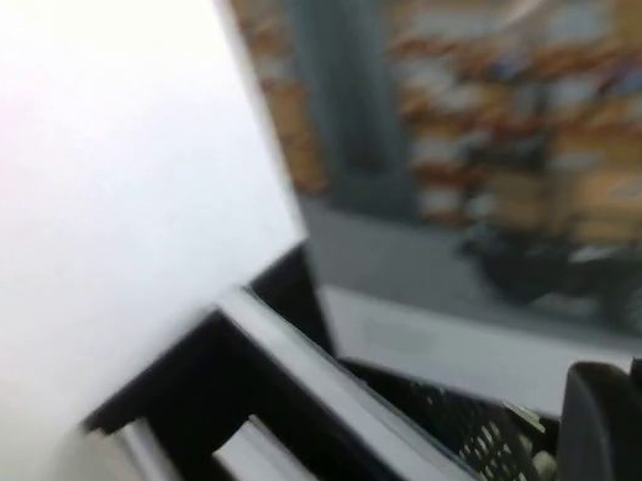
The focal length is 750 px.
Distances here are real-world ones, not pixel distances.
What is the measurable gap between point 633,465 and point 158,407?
0.359 meters

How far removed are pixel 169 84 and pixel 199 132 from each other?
0.104ft

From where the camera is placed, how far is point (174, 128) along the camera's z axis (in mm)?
372

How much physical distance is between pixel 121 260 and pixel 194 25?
12.4 centimetres

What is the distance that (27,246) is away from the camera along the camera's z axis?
1.148ft

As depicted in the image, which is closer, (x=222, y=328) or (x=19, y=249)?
(x=19, y=249)

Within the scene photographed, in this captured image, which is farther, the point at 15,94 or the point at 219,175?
the point at 219,175

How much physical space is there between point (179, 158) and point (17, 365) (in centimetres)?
12.9

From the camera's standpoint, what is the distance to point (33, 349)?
0.376 meters

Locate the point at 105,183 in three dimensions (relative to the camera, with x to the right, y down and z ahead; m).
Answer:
(-0.103, -0.028, 0.361)

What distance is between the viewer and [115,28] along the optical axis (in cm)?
33.2

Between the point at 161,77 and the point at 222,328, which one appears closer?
the point at 161,77

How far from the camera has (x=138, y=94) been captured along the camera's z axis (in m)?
0.352

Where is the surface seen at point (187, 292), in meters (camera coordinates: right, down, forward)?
(-0.075, 0.029, 0.422)

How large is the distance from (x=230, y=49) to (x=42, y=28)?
93 millimetres

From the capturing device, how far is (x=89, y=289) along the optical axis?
38.1 centimetres

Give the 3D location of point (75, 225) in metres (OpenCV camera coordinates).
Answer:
(-0.117, -0.007, 0.361)

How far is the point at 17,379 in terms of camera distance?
1.238 feet

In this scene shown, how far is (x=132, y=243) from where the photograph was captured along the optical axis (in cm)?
38.6

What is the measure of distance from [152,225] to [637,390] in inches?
12.44

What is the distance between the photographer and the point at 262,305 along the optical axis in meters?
0.421
